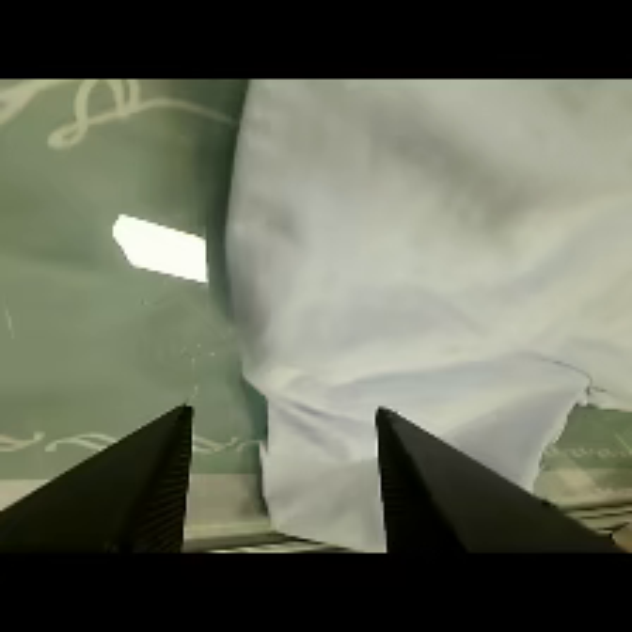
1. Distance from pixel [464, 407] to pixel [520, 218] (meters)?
Measured in 3D, the distance from pixel [520, 218] to pixel [464, 407] is 0.117 m.
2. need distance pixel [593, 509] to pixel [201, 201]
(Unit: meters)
The straight-line distance between pixel [593, 509] and pixel [201, 201] is 0.518 m.
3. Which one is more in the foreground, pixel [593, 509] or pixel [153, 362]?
Between pixel [593, 509] and pixel [153, 362], the one that comes first in depth is pixel [153, 362].
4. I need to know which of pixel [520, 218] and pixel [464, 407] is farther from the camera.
Between pixel [520, 218] and pixel [464, 407], the object deeper in the scene is pixel [464, 407].
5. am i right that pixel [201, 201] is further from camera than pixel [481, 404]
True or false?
false
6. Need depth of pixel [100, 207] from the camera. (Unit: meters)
Pixel [100, 207] appears at a camera distance of 0.161 m.
